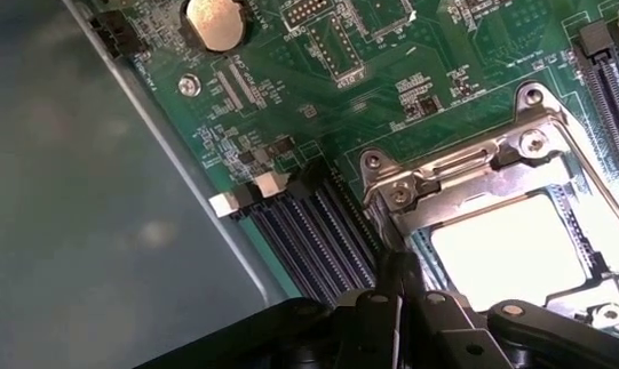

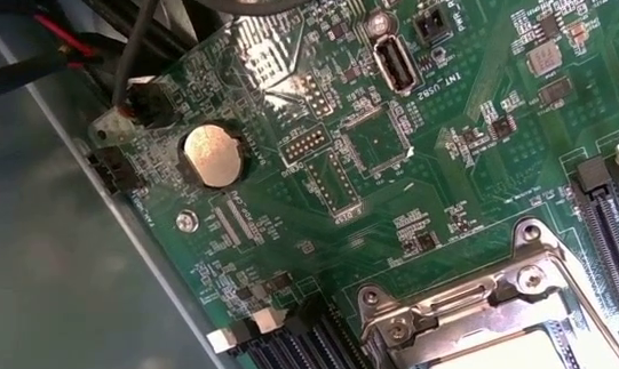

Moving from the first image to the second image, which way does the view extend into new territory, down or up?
up

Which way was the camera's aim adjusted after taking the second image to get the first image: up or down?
down

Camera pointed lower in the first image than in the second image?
yes

